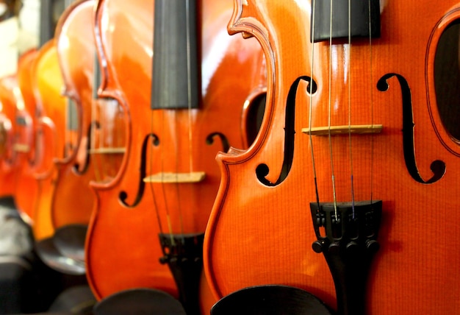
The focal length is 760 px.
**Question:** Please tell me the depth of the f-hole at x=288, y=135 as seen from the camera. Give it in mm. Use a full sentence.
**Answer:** The estimated depth of the f-hole at x=288, y=135 from the camera is 513 millimetres.

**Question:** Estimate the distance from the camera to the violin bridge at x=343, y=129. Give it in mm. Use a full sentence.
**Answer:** Relative to the camera, the violin bridge at x=343, y=129 sits at a depth of 493 millimetres.

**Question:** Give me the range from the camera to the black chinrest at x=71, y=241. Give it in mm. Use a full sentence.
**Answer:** The distance from the camera to the black chinrest at x=71, y=241 comes out to 754 millimetres.

